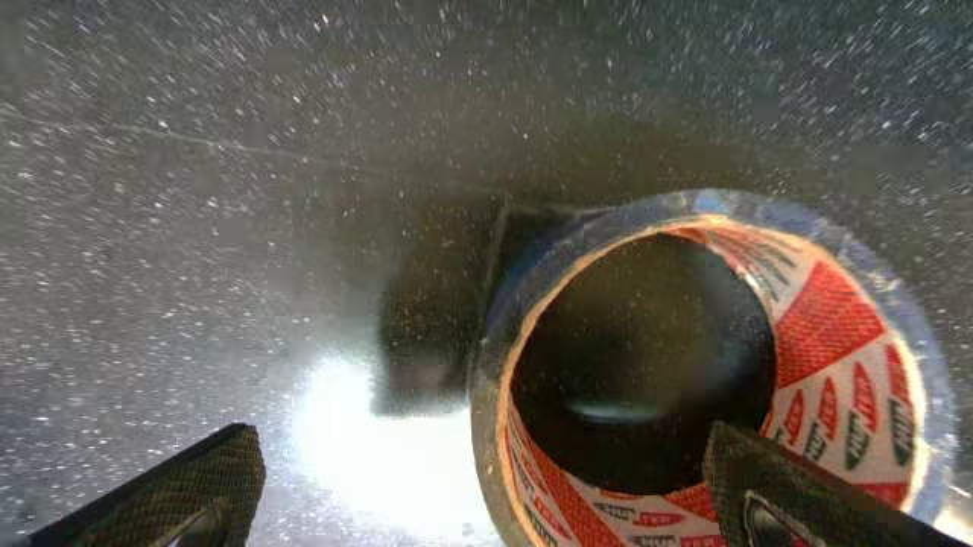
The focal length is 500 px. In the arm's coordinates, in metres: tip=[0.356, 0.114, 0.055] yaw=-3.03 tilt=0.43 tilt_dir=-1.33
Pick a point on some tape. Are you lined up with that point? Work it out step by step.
Tape: at (852, 350)
Where the gripper would land: (485, 431)
Error right in the image: about 0.075 m
Error up in the image: about 0.018 m
Image right, in the arm's axes = (cos(yaw), sin(yaw)) = (cos(-3.03), sin(-3.03)) = (-0.994, -0.111)
Image up, in the arm's axes = (-sin(yaw), cos(yaw)) = (0.111, -0.994)
Move = error right * image right + error up * image up = 0.075 * (-0.994, -0.111) + 0.018 * (0.111, -0.994) = (-0.073, -0.026) m
New position = tip + move = (0.356, 0.114) + (-0.073, -0.026) = (0.283, 0.088) m
Length of the move = sqrt((-0.073)^2 + (-0.026)^2) = 0.077 m
Lined up (within 0.02 m)? 0.077 >= 0.02, so no
